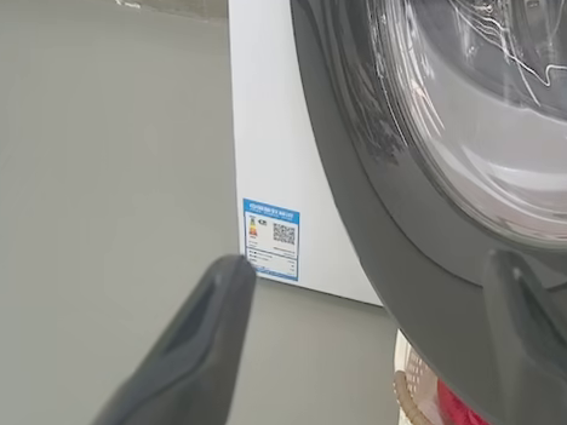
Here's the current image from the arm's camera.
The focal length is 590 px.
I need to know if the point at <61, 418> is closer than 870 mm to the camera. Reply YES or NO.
YES
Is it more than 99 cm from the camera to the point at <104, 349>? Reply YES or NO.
NO
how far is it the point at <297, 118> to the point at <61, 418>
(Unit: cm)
36.2 cm
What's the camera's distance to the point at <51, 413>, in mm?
581 mm
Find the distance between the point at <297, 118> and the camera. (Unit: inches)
23.4 in
